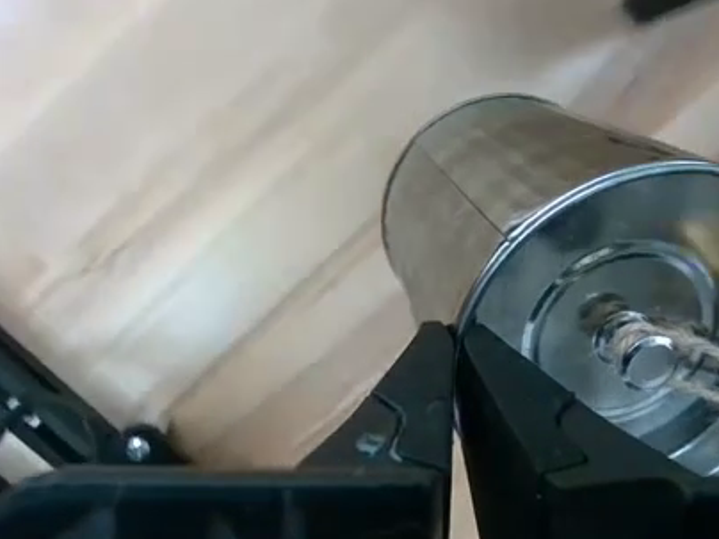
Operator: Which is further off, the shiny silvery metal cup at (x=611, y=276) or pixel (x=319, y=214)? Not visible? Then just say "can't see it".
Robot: Pixel (x=319, y=214).
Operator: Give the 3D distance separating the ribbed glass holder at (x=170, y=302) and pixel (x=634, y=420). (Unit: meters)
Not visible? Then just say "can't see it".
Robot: can't see it
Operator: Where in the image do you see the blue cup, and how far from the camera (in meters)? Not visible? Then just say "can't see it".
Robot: can't see it
